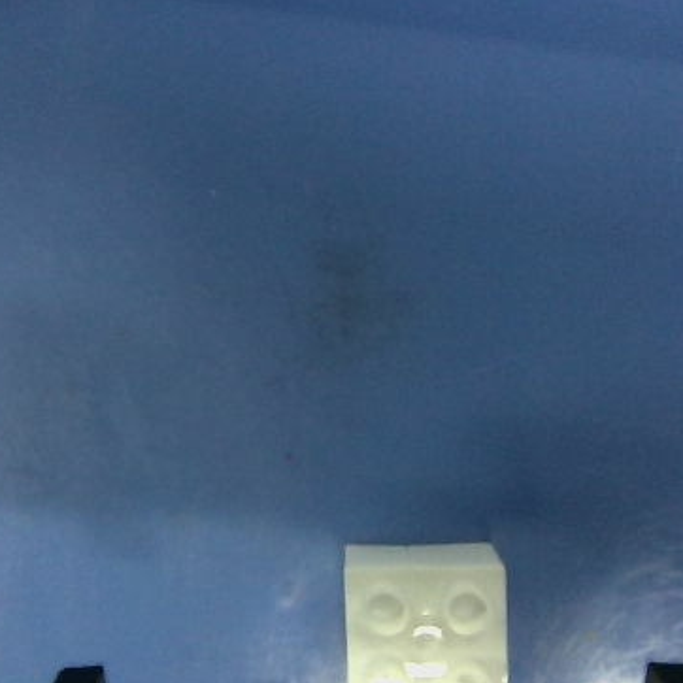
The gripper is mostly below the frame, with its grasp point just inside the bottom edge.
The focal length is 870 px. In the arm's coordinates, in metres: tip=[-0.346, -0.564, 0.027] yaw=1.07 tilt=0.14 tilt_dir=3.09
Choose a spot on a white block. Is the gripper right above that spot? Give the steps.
White block: pixel (425, 604)
Going straight down, the gripper lands at: (378, 654)
Offset right in the image ≈ 0.009 m
Offset up in the image ≈ 0.010 m
Image right, in the arm's axes = (cos(yaw), sin(yaw)) = (cos(1.07), sin(1.07)) = (0.480, 0.877)
Image up, in the arm's axes = (-sin(yaw), cos(yaw)) = (-0.877, 0.480)
Move = offset right × image right + offset up × image up = 0.009 × (0.480, 0.877) + 0.010 × (-0.877, 0.480) = (-0.004, 0.013) m
Target = tip + move = (-0.346, -0.564) + (-0.004, 0.013) = (-0.350, -0.551) m
Length of the move = √((-0.004)² + 0.013²) = 0.014 m
Lined up (within 0.02 m)? 0.014 < 0.02, so yes
